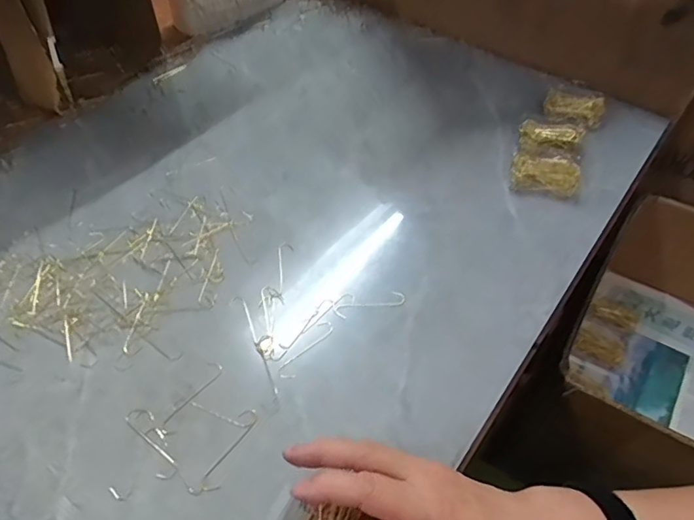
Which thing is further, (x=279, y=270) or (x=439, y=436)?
(x=279, y=270)

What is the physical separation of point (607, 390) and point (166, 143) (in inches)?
26.28

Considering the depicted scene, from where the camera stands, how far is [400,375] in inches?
16.19

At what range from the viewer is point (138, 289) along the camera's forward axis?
45.9 centimetres

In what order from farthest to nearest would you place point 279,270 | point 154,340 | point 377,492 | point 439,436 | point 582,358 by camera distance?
point 582,358 → point 279,270 → point 154,340 → point 439,436 → point 377,492

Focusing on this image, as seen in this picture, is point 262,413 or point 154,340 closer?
point 262,413

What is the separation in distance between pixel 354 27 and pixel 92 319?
2.062 ft

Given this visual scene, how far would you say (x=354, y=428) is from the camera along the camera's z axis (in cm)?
38.2

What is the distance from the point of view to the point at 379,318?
0.445 meters

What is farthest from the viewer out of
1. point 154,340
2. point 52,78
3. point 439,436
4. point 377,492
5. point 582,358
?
point 582,358

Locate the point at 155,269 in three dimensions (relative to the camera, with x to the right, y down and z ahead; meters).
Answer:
(-0.181, 0.009, 0.474)

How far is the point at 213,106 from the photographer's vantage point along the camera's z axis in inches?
25.77

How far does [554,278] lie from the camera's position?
1.595ft

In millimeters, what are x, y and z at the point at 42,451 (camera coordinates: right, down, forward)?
(-222, 140, 366)

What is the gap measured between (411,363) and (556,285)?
0.171 meters

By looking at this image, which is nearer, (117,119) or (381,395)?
(381,395)

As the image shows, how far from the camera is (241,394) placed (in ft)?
1.306

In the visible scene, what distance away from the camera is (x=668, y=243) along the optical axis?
0.719m

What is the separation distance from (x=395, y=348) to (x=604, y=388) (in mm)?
428

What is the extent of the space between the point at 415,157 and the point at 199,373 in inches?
13.93

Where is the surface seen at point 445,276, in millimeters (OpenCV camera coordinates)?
(94, 16, 480)

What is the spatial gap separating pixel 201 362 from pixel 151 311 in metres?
0.072

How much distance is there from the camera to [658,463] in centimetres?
47.3
